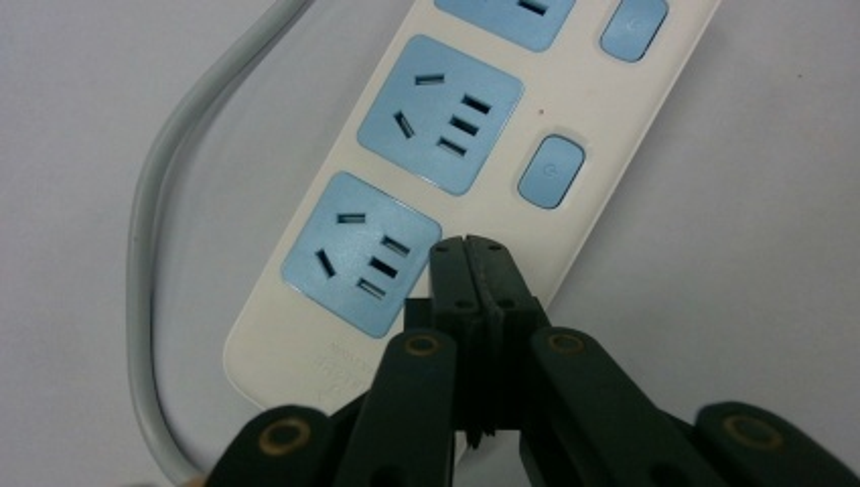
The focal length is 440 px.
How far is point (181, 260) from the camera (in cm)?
15.7
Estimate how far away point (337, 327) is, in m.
0.12
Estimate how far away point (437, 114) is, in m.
0.12
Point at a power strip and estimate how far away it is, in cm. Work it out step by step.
Position in the image: (457, 130)
Edge pixels: (345, 122), (576, 252)
Span in pixels = √((576 − 345)² + (252 − 122)²) = 265 px
True span ≈ 7.0 cm
Distance = focal length × true span / span in pixels = 440 × 7.0 / 265 = 11.6 cm
